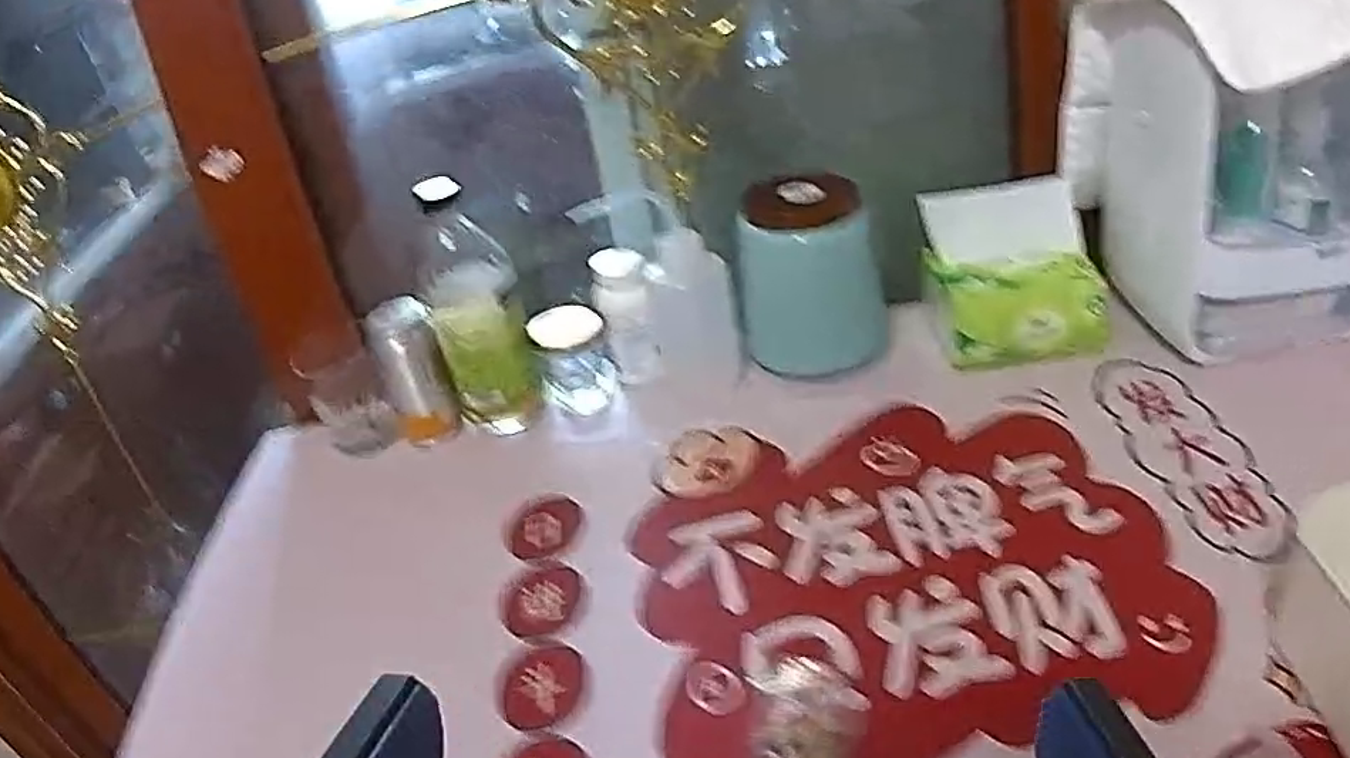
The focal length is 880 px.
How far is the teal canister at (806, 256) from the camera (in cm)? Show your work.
Real size ≈ 15.2 cm
Opposite edges: (794, 176), (824, 375)
Apparent size = √((824 − 794)² + (375 − 176)²) = 201 px
Depth = focal length × real size ÷ apparent size = 880 × 15.2 ÷ 201 = 66.5 cm
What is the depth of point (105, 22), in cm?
52.5
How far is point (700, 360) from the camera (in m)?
0.66
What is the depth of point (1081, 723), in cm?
10.1
